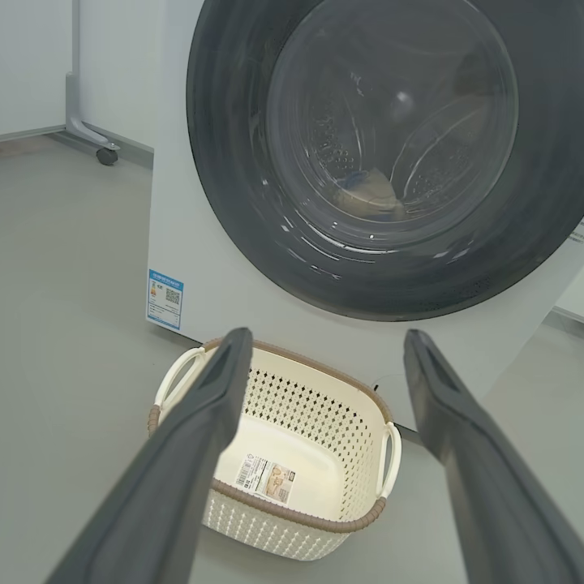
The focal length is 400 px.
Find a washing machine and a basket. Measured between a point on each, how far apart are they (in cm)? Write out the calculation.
Washing machine: pixel (410, 144), depth ≈ 50.5 cm
Basket: pixel (302, 485), depth ≈ 57.0 cm
Difference in the image plane ≈ 48.7 cm
Depth difference = 57.0 − 50.5 = 6.5 cm
Distance = √(difference in the image plane² + depth difference²) = √(48.7² + 6.5²) = 49.1 cm
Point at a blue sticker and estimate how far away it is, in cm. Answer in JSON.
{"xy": [165, 286], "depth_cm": 67.0}
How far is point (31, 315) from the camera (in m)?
0.690
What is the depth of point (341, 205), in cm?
56.8
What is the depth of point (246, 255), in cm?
56.1
